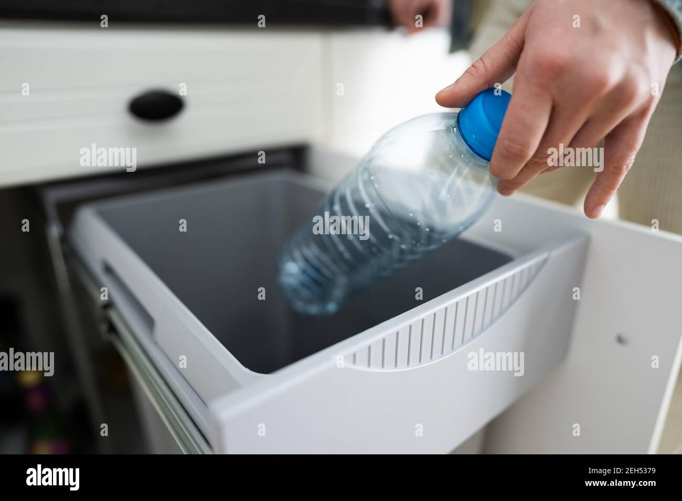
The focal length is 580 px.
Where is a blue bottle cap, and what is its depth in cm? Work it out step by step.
Pixel: (483, 120)
Endpoints: (473, 151), (493, 88)
Apparent size = sqrt((493 - 473)^2 + (151 - 88)^2) = 66 px
True size: about 4.1 cm
Depth = focal length * true size / apparent size = 580 * 4.1 / 66 = 36.0 cm
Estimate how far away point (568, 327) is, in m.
0.49
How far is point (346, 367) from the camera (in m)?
0.33
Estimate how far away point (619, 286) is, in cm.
45.7
